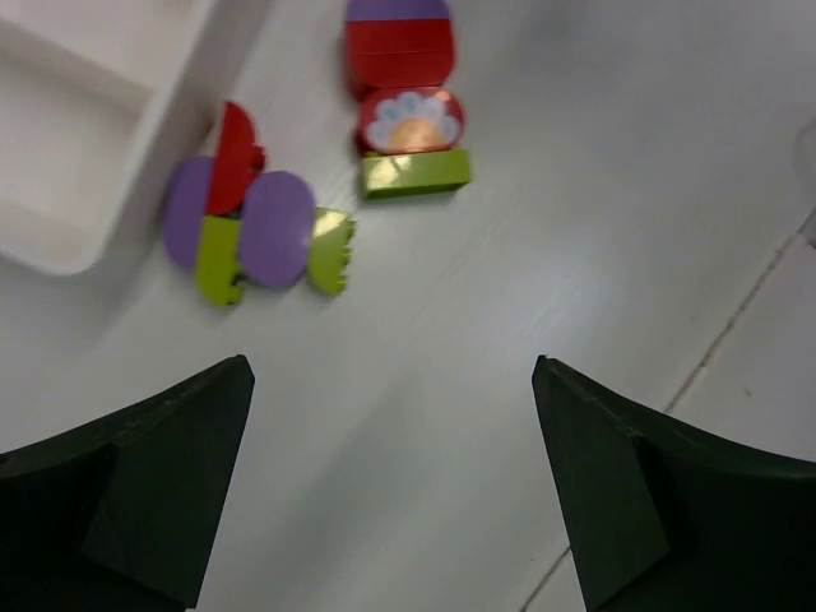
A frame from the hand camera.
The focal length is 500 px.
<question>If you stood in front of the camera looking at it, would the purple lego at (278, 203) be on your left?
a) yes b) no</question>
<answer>b)</answer>
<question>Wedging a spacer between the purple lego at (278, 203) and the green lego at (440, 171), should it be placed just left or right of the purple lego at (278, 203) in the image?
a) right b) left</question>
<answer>a)</answer>
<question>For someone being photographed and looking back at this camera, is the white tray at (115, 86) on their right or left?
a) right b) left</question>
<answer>a)</answer>
